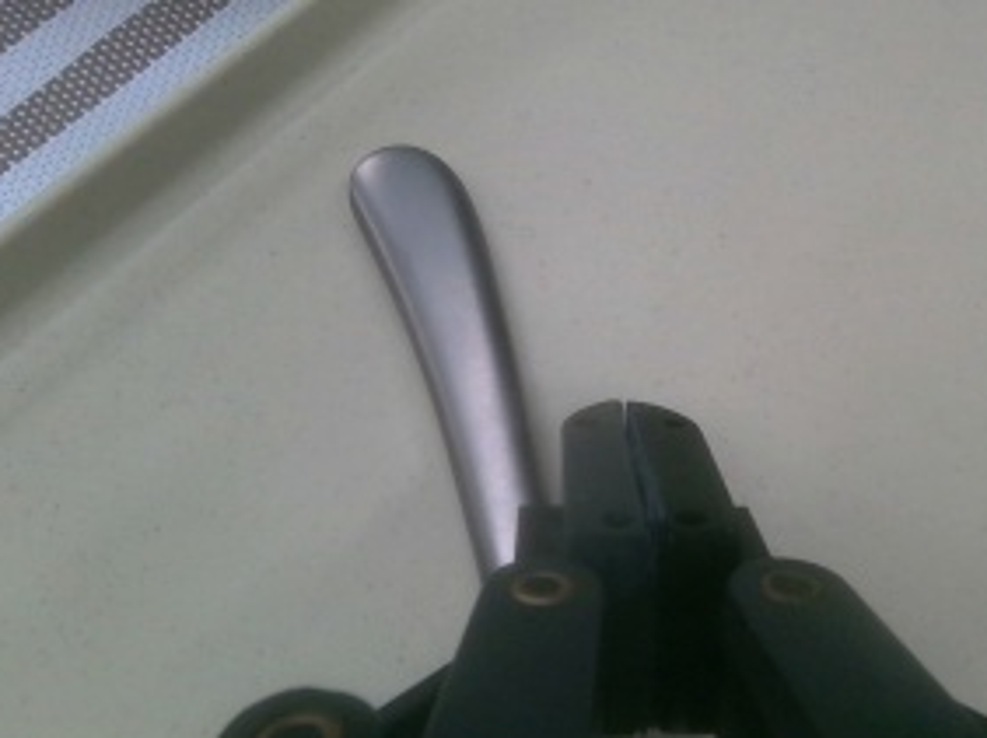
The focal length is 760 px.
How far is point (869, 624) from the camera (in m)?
0.07
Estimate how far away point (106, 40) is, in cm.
14.4
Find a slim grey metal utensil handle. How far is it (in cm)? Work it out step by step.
Position in the image: (411, 204)
Edge pixels: (423, 366), (506, 337)
Size in pixels = sqrt((506 - 423)^2 + (366 - 337)^2) = 88 px
True size ≈ 1.4 cm
Depth = focal length * true size / size in pixels = 760 * 1.4 / 88 = 12.1 cm
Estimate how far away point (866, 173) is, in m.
0.14
